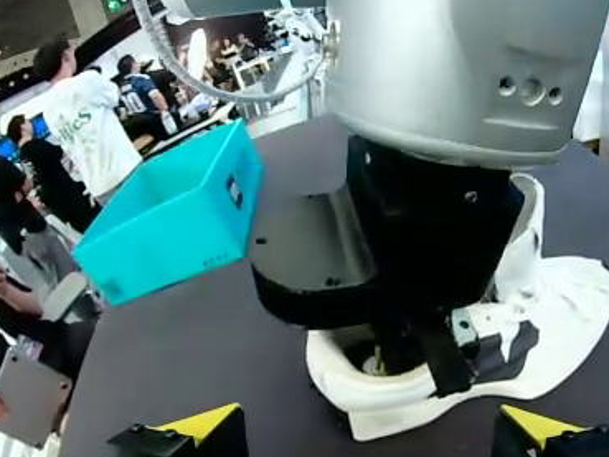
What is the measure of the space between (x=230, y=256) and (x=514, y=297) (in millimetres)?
428

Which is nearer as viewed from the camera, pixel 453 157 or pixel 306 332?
pixel 453 157

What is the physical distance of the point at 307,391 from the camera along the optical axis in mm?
318

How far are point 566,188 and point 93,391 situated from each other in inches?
31.27

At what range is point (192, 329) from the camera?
18.14 inches

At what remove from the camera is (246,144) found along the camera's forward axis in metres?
0.760

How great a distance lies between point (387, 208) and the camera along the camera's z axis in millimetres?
119

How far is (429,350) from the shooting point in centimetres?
15.1

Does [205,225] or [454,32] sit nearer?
[454,32]

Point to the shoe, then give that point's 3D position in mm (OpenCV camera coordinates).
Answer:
(548, 322), at (185, 68, 212)

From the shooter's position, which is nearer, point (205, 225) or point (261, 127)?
point (205, 225)

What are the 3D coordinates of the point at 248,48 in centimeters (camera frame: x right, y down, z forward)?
(-96.3, -276.5, 484.5)

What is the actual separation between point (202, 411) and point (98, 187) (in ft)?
5.786

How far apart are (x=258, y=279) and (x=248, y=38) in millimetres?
5543

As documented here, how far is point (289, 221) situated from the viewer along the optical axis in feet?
0.550

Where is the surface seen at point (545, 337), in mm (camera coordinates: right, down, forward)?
(183, 80, 211)

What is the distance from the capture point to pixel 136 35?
4.950m

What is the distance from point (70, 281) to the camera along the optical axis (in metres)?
1.735
